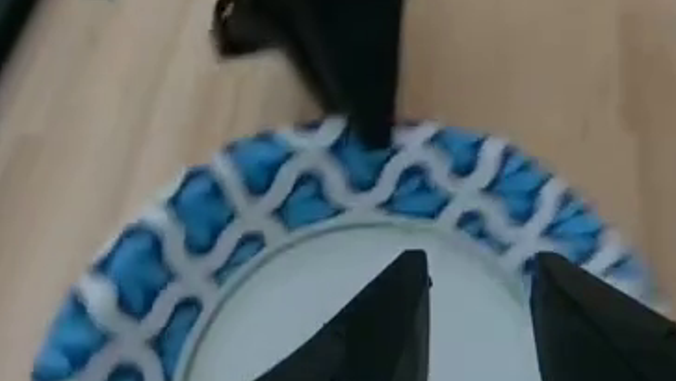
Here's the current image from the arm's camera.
Tell me how far it is between the surface at column 364, row 95 and the surface at column 650, row 361. Answer in cm.
Answer: As the crow flies, the surface at column 364, row 95 to the surface at column 650, row 361 is 16 cm.
Can you tell me whether the surface at column 578, row 56 or the surface at column 251, row 116 is closer to the camera?
Answer: Depth-wise, of the surface at column 578, row 56 and the surface at column 251, row 116, the nearer is the surface at column 578, row 56.
Which is nearer to the camera, would you say: the surface at column 80, row 162 or the surface at column 650, row 361?
Answer: Measured from the camera, the closer of the surface at column 80, row 162 and the surface at column 650, row 361 is the surface at column 650, row 361.
Checking: how far is the surface at column 364, row 95 from my camera right now? Answer in cm.
Answer: Along the camera's viewing axis, the surface at column 364, row 95 is 21 cm out.
If I'm looking through this camera, how far away is the surface at column 626, row 140? Answer in cm.
Answer: In this image, the depth of the surface at column 626, row 140 is roughly 24 cm.
Give me the range from the camera to the surface at column 348, row 82. Answer in cm.
Answer: Seen from the camera, the surface at column 348, row 82 lies at a depth of 21 cm.
